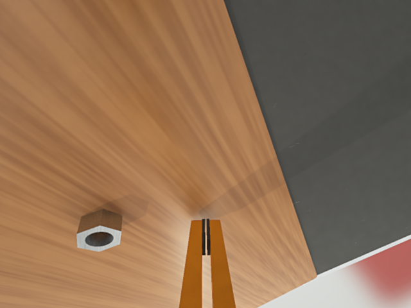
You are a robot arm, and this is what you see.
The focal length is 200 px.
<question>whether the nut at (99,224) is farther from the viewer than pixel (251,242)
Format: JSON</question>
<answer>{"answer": false}</answer>
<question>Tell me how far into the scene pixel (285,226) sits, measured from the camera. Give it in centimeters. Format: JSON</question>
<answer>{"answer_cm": 16.8}</answer>
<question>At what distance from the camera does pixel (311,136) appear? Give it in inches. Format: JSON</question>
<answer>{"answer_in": 4.4}</answer>
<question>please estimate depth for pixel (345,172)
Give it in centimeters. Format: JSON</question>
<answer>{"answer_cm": 14.6}</answer>
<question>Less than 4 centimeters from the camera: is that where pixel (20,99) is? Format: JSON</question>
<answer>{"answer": false}</answer>
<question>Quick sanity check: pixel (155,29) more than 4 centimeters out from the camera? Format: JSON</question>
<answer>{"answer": true}</answer>
